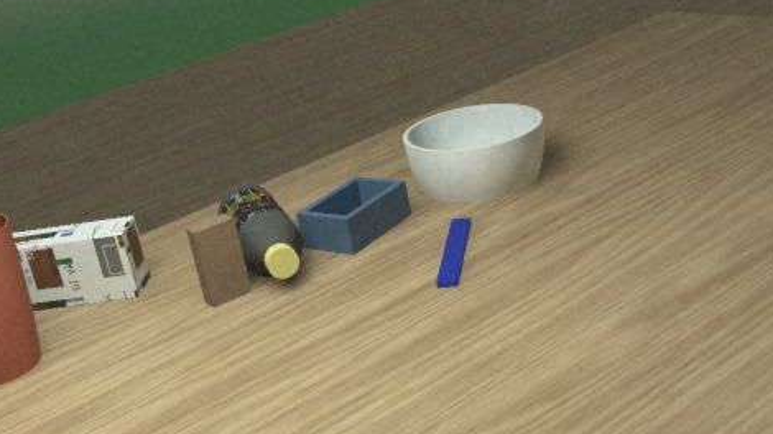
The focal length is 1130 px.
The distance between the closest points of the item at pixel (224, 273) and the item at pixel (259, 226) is 0.5 cm.
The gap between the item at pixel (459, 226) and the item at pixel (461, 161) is 4.9 cm.
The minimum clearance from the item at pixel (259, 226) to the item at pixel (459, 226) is 12.9 cm.
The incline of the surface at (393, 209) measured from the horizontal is 90 deg.
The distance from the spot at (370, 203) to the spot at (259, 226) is 12.1 cm.
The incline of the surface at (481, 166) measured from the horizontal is 84 deg.
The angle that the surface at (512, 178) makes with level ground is 74 deg.
